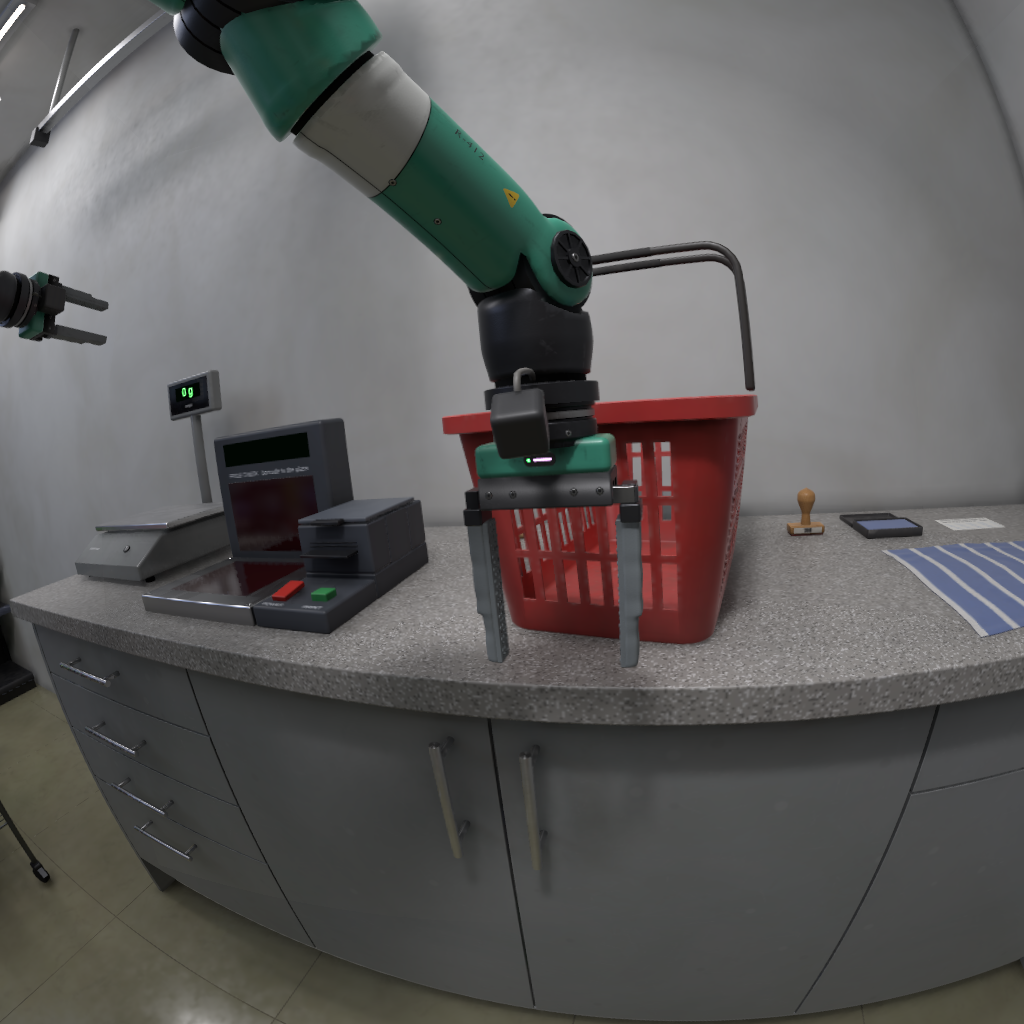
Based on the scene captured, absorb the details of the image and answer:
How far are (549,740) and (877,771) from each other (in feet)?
1.155

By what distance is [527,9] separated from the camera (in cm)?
79.8

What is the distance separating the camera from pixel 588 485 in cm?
29.7

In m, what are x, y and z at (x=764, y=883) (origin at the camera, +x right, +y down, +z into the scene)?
(0.300, 0.441, 0.459)

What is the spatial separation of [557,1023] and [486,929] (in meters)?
0.445

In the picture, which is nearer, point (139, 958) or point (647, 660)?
point (647, 660)

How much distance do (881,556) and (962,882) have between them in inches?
19.74

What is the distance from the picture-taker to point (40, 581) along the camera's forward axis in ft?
5.802

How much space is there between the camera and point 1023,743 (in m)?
0.342

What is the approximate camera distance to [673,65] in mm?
764

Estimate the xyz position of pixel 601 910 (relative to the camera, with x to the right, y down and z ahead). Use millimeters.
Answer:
(114, 510, 526)

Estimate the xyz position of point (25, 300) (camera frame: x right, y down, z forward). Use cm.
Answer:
(-57.9, -25.2, 39.2)

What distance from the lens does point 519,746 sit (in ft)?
1.627

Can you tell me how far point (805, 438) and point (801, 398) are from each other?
0.076 m

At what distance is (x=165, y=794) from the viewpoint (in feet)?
2.478

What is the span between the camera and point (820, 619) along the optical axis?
470 millimetres

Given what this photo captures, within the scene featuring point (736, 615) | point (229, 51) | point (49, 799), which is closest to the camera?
point (229, 51)

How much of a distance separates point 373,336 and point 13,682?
2.980m

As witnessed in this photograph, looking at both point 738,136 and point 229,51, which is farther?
point 738,136

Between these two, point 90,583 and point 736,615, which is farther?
point 90,583

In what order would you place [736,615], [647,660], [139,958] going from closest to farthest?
[647,660] < [736,615] < [139,958]

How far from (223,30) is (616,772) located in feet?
2.096

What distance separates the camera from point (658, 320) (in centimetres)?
90.7
